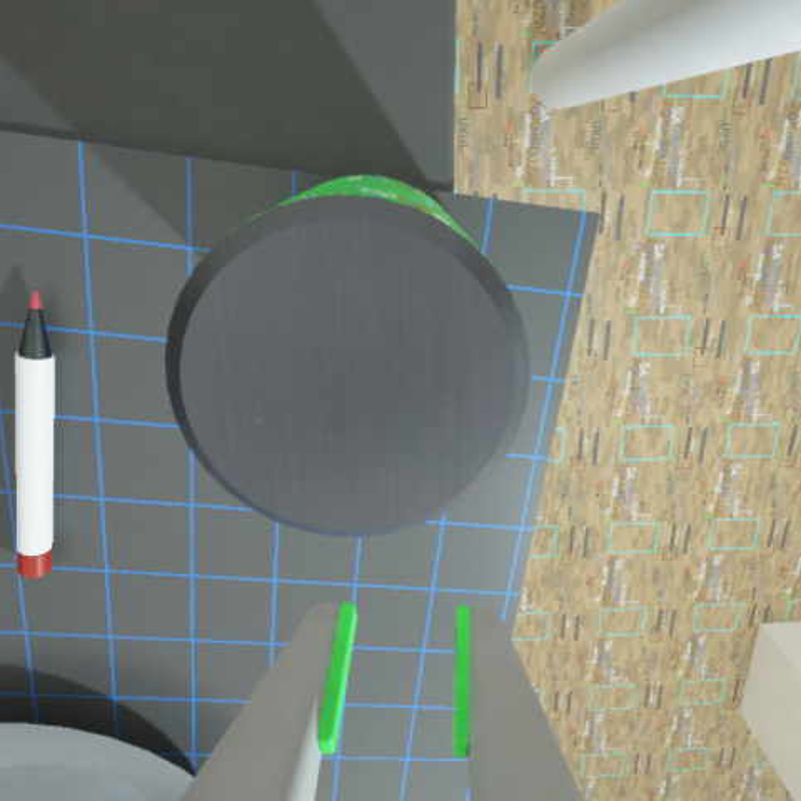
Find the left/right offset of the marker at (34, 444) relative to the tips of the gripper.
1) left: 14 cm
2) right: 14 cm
1)

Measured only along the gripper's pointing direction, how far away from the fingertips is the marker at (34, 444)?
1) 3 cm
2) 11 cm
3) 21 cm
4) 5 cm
2)

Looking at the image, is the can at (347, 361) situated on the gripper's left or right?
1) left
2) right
1)

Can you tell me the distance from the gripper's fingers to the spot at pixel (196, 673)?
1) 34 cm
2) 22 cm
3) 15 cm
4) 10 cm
2)

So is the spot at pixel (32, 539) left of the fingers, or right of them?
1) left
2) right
1)

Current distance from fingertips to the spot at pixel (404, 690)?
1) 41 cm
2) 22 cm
2)

